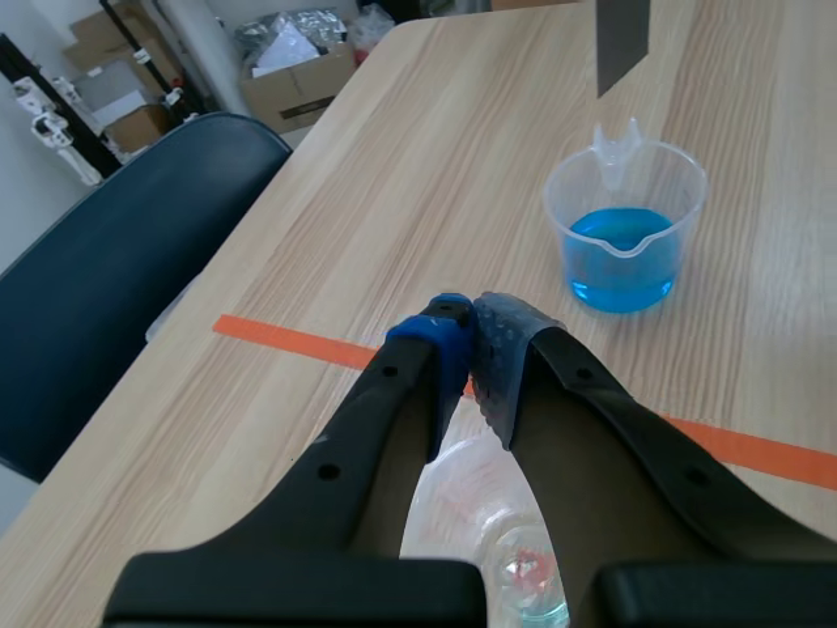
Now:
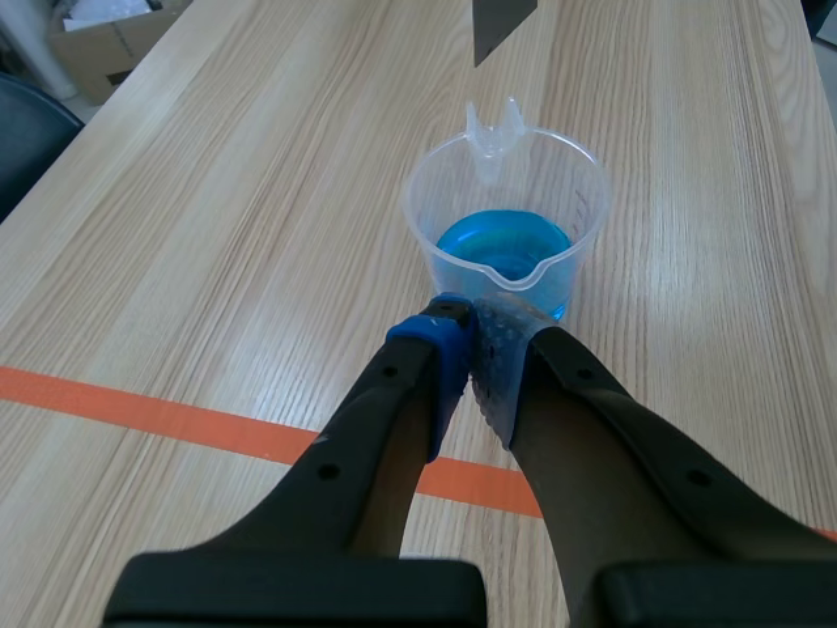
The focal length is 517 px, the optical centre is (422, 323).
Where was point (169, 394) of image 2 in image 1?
[358, 341]
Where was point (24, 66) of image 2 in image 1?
[218, 107]
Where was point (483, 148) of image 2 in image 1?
[606, 158]
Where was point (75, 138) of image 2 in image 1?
[286, 160]
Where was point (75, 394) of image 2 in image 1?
[293, 339]
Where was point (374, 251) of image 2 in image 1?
[514, 242]
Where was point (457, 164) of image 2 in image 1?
[585, 170]
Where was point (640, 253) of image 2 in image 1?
[746, 244]
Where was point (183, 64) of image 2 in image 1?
[364, 101]
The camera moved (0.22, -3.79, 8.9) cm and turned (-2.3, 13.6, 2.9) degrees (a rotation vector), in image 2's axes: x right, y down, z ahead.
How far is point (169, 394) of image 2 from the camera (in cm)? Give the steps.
Same point in image 1: (358, 341)
Lens distortion: small
Without the rotation = (358, 341) rotated by (2.3, -13.6, -2.9) degrees = (228, 327)
Parallax in y = 327 - 394 = -67 px
Pixels from centre = 327 - 323 = 4 px
Depth = (focal length * move down - pixels from centre * move ahead) / parallax = (517 * (-3.79) - 4 * 8.9) / (-67) = (-1959.43 - 35.6) / (-67) = -1995.03 / (-67) = 29.8 cm
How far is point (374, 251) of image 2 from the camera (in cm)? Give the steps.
Same point in image 1: (514, 242)
Lens distortion: small
Without the rotation = (514, 242) rotated by (2.3, -13.6, -2.9) degrees = (386, 220)
Parallax in y = 220 - 251 = -31 px
Pixels from centre = 220 - 323 = -103 px
Depth = (focal length * move down - pixels from centre * move ahead) / parallax = (517 * (-3.79) - (-103) * 8.9) / (-31) = (-1959.43 - (-916.7)) / (-31) = -1042.73 / (-31) = 33.6 cm
